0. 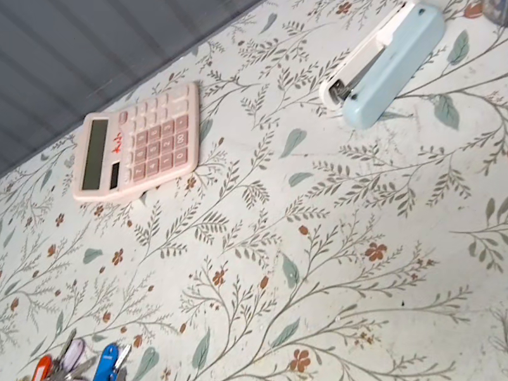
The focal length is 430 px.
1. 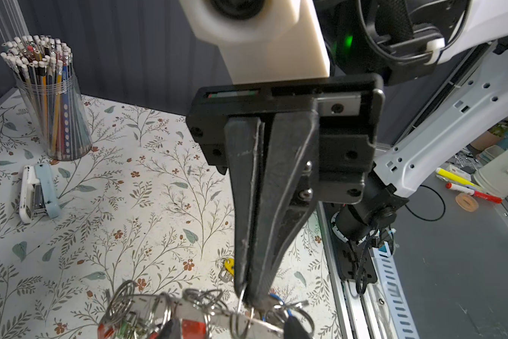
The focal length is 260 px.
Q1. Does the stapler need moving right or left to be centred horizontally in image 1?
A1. right

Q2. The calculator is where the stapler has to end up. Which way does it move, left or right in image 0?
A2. left

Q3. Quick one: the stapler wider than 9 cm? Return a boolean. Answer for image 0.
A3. false

